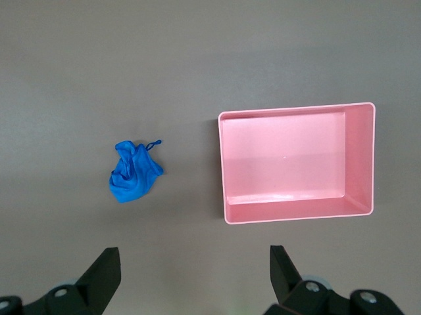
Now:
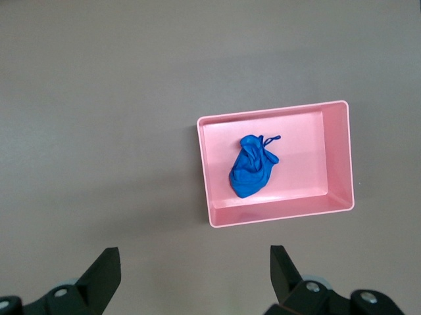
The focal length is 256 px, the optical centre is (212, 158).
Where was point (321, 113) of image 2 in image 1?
[344, 114]
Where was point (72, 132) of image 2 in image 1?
[91, 120]
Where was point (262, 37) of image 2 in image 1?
[288, 32]
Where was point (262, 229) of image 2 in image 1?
[275, 228]
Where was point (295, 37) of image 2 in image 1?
[322, 33]
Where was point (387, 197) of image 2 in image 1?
[406, 203]
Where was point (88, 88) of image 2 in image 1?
[109, 77]
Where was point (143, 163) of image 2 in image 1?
[160, 155]
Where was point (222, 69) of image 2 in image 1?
[245, 64]
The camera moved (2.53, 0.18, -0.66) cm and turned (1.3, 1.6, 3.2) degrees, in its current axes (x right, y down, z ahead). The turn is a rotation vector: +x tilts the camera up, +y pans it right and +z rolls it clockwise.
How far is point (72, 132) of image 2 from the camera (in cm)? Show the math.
Same point in image 1: (91, 120)
Lens distortion: small
Corrected for the turn = (91, 120) rotated by (-1.3, -1.6, -3.2) degrees = (81, 133)
Parallax in x = 81 - 72 = 9 px, too small to triangulate
Depth ~ 61.4 cm
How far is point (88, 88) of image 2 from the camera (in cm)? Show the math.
Same point in image 1: (109, 77)
Lens distortion: small
Corrected for the turn = (109, 77) rotated by (-1.3, -1.6, -3.2) degrees = (97, 89)
Parallax in x = 97 - 88 = 9 px, too small to triangulate
Depth ~ 60.3 cm
